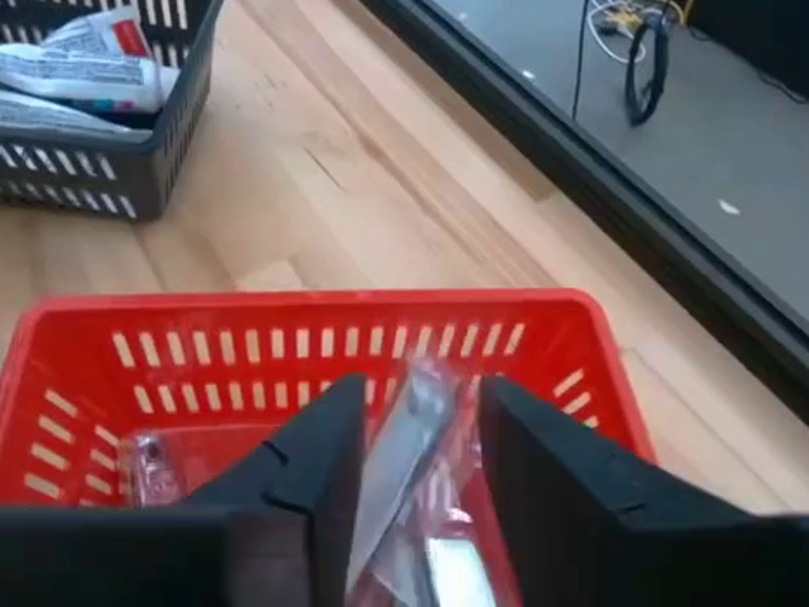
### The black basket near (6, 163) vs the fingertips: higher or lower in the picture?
higher

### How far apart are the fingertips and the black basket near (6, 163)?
0.174 m

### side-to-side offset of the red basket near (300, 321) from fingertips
left 0.032 m

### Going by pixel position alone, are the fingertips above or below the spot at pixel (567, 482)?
above

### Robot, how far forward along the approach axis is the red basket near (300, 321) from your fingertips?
0.045 m

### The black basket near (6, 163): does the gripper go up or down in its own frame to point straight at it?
up

